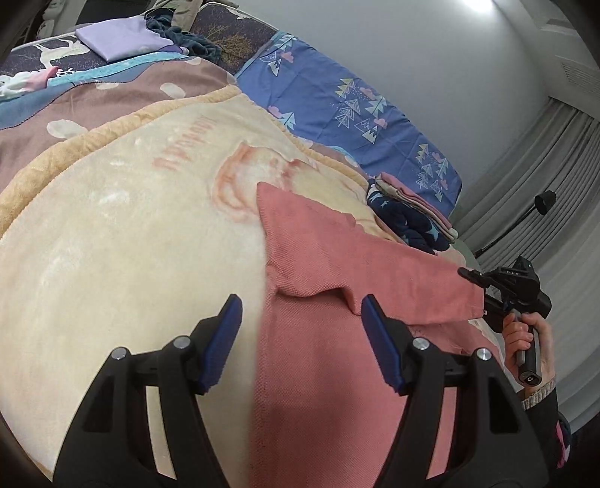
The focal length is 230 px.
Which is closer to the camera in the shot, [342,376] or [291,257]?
[342,376]

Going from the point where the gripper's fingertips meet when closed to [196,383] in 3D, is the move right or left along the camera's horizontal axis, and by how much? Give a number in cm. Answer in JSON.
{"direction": "left", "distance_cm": 3.4}

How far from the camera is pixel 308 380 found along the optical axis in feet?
0.471

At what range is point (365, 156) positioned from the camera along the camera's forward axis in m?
1.100

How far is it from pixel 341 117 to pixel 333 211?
0.888 meters

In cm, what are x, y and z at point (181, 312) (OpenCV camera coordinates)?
(-7.8, 4.9, 13.1)

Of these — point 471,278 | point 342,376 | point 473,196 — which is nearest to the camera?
point 342,376

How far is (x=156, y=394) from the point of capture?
0.288 ft

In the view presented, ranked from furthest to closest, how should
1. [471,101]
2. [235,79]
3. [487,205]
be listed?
1. [487,205]
2. [471,101]
3. [235,79]

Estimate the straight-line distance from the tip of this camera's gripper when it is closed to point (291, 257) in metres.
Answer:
0.084

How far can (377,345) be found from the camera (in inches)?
3.51

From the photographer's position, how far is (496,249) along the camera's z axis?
3.713ft

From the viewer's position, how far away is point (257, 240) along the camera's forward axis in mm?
217

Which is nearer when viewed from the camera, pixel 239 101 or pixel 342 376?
pixel 342 376

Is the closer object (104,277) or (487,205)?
(104,277)

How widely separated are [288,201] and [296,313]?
0.138m

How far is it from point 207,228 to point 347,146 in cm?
102.6

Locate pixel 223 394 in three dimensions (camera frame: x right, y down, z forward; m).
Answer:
(-0.046, 0.095, 0.110)

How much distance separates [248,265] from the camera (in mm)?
190

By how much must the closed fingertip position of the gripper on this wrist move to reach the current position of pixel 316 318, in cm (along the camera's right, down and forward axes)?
(1.4, 3.5, 5.9)

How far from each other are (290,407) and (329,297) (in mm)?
116

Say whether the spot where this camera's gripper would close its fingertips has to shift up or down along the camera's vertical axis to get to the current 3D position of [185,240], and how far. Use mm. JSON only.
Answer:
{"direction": "up", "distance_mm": 32}

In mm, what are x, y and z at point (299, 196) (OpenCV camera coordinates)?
(-2, -54, 300)

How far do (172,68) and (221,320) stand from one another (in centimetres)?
62.4

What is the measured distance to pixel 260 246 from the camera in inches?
8.39

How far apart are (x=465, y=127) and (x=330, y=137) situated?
3.547 feet

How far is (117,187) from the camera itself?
168 mm
